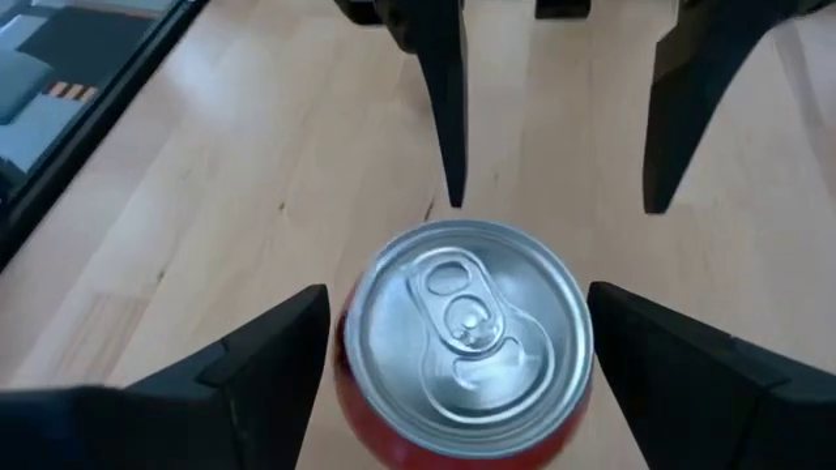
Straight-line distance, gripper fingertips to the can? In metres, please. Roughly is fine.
0.03 m
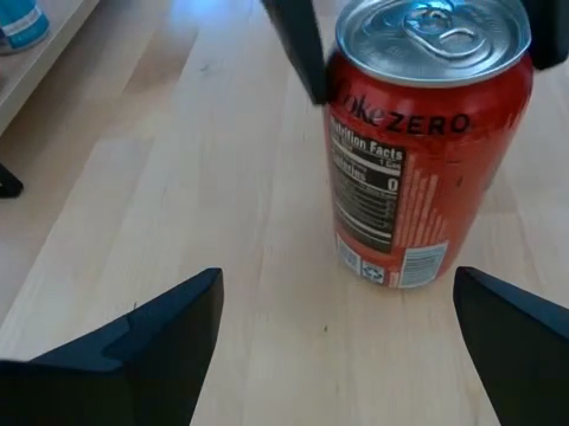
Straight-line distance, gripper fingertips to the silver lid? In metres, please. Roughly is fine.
0.07 m
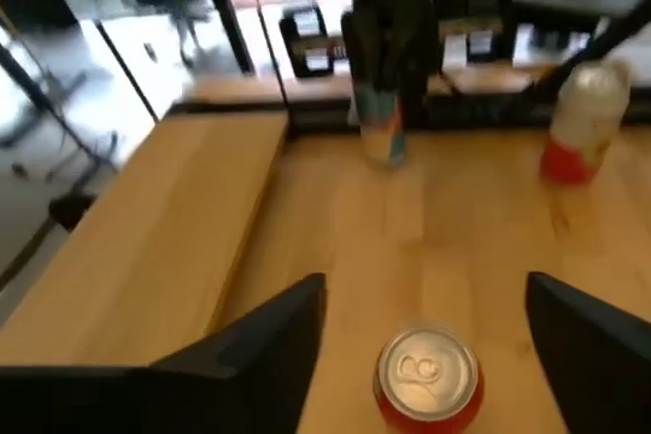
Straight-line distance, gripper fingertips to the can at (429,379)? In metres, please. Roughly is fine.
0.12 m
